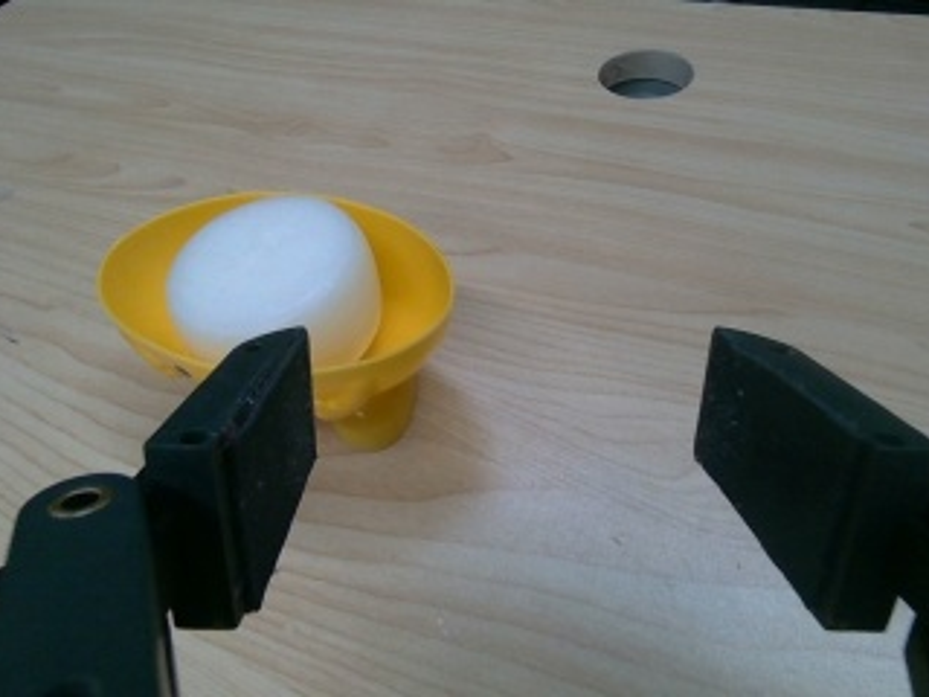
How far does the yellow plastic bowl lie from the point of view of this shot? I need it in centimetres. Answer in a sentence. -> Its depth is about 19.4 cm.
